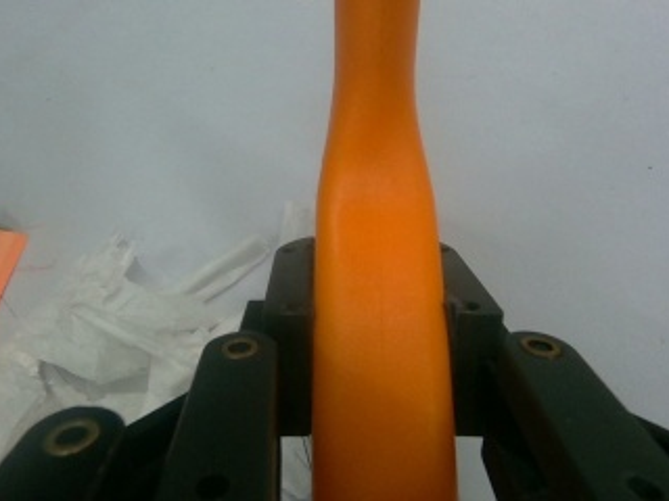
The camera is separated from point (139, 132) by 0.223 m.
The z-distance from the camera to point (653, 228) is 0.160 m.
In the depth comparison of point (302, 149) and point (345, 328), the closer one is point (345, 328).
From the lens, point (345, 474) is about 0.068 m away.
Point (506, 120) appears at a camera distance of 0.191 m.
